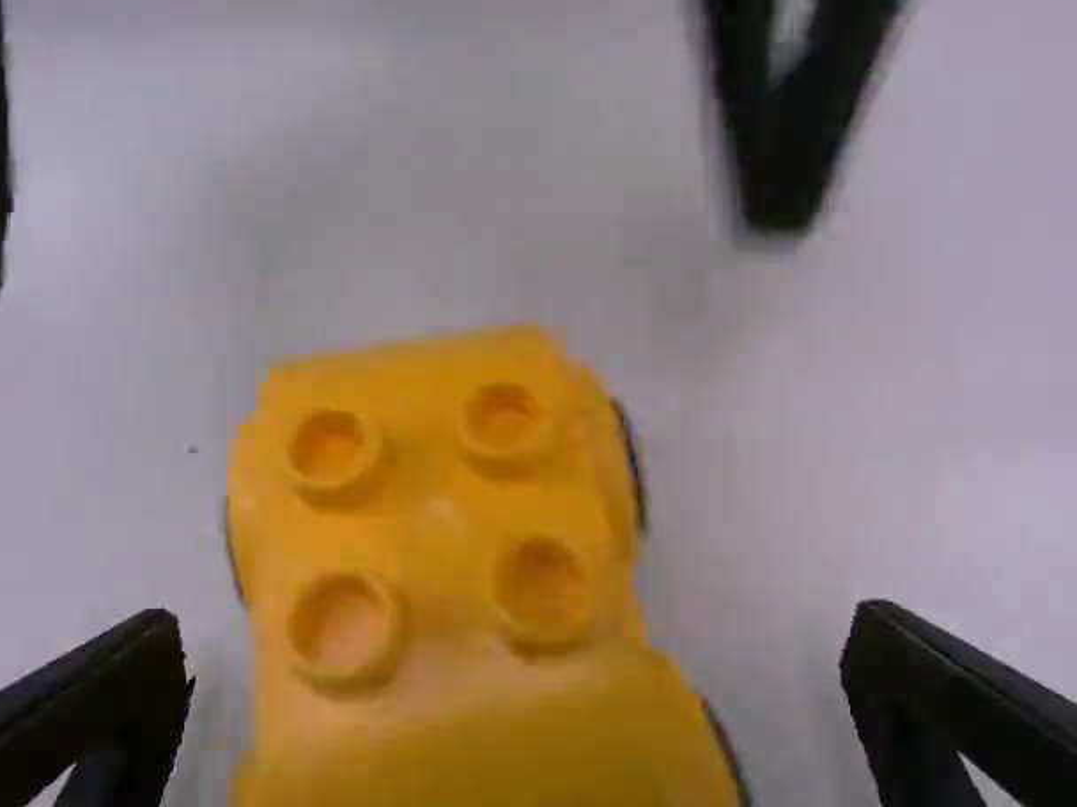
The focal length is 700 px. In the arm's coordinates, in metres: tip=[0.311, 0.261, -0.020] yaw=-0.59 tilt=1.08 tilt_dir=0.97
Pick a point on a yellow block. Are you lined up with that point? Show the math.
Yellow block: at (433, 492)
Spot straight below the gripper: (517, 644)
Error right in the image ≈ -0.010 m
Error up in the image ≈ 0.006 m
Image right, in the arm's axes = (cos(yaw), sin(yaw)) = (cos(-0.59), sin(-0.59)) = (0.831, -0.556)
Image up, in the arm's axes = (-sin(yaw), cos(yaw)) = (0.556, 0.831)
Move = error right * image right + error up * image up = -0.010 * (0.831, -0.556) + 0.006 * (0.556, 0.831) = (-0.005, 0.011) m
New position = tip + move = (0.311, 0.261) + (-0.005, 0.011) = (0.306, 0.272) m
Length of the move = sqrt((-0.005)^2 + 0.011^2) = 0.012 m
Lined up (within 0.02 m)? 0.012 < 0.02, so yes
